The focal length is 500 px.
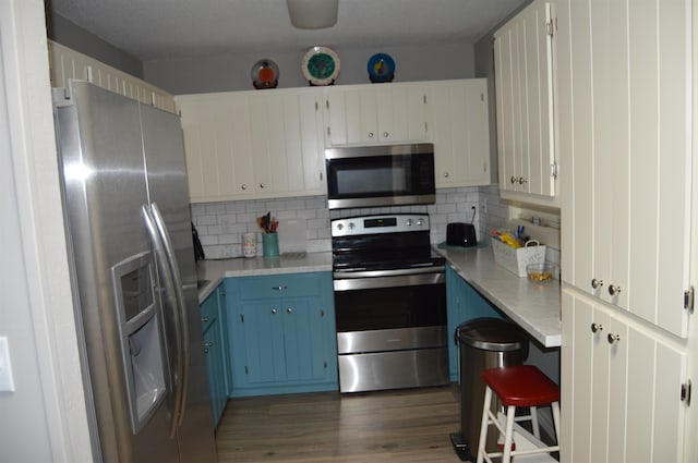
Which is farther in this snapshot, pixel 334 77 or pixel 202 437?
pixel 334 77

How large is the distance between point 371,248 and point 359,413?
1.26 meters

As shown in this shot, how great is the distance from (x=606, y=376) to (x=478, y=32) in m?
2.79

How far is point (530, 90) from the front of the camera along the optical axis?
2.04 metres

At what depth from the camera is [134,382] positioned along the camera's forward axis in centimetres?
160

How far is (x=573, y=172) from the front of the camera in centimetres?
158

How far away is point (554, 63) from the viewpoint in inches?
71.7

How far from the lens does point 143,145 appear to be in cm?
170

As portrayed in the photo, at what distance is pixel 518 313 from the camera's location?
6.72 feet

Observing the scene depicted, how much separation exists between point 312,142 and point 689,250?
2854 millimetres

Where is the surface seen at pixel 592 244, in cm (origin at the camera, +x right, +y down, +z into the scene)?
(71, 4, 146)

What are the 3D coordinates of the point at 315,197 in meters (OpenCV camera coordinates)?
(-0.26, -0.27, 4.00)

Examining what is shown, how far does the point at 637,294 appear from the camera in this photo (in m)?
1.24

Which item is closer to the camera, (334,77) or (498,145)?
(498,145)

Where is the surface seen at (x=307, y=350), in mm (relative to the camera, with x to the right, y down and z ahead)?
(-294, 832, 3525)

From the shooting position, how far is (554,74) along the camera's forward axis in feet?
6.06

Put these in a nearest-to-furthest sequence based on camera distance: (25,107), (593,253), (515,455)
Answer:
(25,107) < (593,253) < (515,455)

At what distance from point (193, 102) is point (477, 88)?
2039mm

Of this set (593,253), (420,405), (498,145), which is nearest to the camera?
(593,253)

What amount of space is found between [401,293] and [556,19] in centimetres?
209

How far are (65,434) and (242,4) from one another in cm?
224

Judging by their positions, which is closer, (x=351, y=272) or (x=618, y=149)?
(x=618, y=149)

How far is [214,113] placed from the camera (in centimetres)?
360
